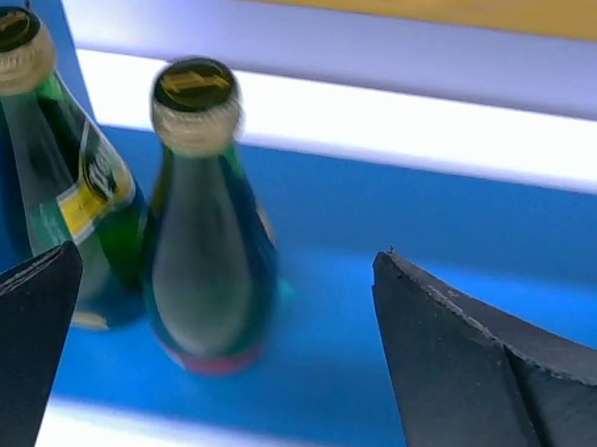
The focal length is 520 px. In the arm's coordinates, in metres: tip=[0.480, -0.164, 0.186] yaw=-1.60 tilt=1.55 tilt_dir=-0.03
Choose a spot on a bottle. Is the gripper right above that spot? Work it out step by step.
Bottle: at (70, 188)
Going straight down, the gripper lands at: (217, 417)
Offset right in the image ≈ -0.064 m
Offset up in the image ≈ 0.053 m
Image right, in the arm's axes = (cos(yaw), sin(yaw)) = (cos(-1.60), sin(-1.60)) = (-0.029, -1.000)
Image up, in the arm's axes = (-sin(yaw), cos(yaw)) = (1.000, -0.029)
Move = offset right × image right + offset up × image up = -0.064 × (-0.029, -1.000) + 0.053 × (1.000, -0.029) = (0.055, 0.062) m
New position = tip + move = (0.480, -0.164) + (0.055, 0.062) = (0.535, -0.102) m
Distance to move = √(0.055² + 0.062²) = 0.083 m
Lined up (within 0.02 m)? 0.083 ≥ 0.02, so no
